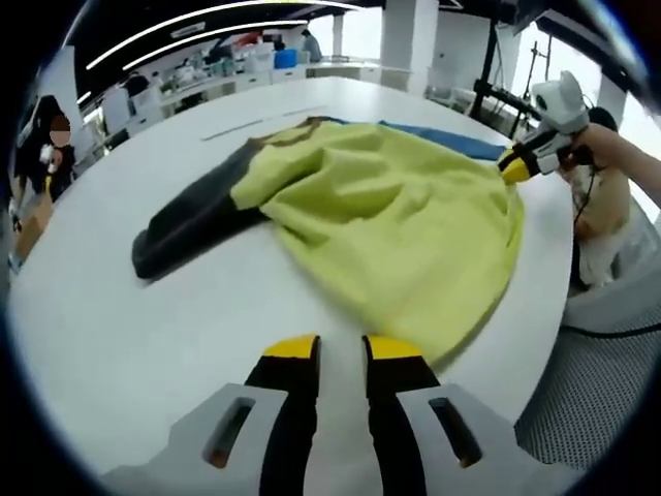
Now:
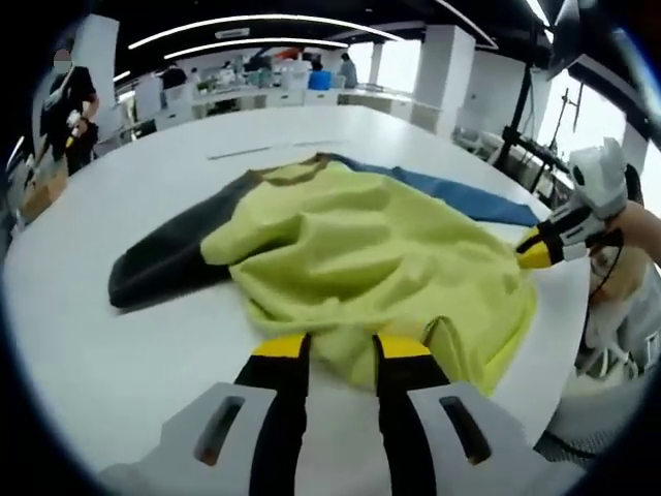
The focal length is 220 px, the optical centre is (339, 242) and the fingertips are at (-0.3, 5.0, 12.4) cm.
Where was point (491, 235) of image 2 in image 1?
[474, 163]
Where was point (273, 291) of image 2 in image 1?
[307, 215]
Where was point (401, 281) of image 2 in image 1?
[407, 200]
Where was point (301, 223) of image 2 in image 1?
[323, 155]
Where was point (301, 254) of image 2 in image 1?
[328, 178]
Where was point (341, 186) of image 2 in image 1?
[341, 134]
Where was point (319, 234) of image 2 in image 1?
[339, 162]
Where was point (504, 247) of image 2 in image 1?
[488, 170]
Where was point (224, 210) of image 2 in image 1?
[236, 171]
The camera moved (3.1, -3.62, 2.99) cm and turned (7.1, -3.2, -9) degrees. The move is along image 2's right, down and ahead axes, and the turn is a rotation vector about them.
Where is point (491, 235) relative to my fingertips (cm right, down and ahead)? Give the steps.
In image 1: (474, 163)
Lens distortion: too large to triangulate
Depth ≈ 20.5 cm
Right of the camera ≈ 17.1 cm
Down from the camera ≈ -0.9 cm
From the fingertips = (right, down, depth) - fingertips = (17.1, -0.9, 20.5) - (-0.3, 5.0, 12.4) = (17.4, -5.9, 8.1) cm
Between the fingers? no
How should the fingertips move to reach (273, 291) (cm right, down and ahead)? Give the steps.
In image 1: (307, 215)
Lens distortion: small
Corrected for the turn = (307, 215) rotated by (-7.1, 3.2, 9) degrees = (322, 239)
Shift in y = 239 - 291 = -52 px
Pixels from centre = 239 - 242 = -3 px
Depth = (focal length * move down - pixels from centre * move ahead) / shift = (220 * (-3.62) - (-3) * 2.99) / (-52) = (-796.4 - (-8.97)) / (-52) = -787.43 / (-52) = 15.1 cm
Right of the camera ≈ -4.8 cm
Down from the camera ≈ 3.5 cm
From the fingertips = (right, down, depth) - fingertips = (-4.8, 3.5, 15.1) - (-0.3, 5.0, 12.4) = (-4.5, -1.5, 2.7) cm
Between the fingers? no
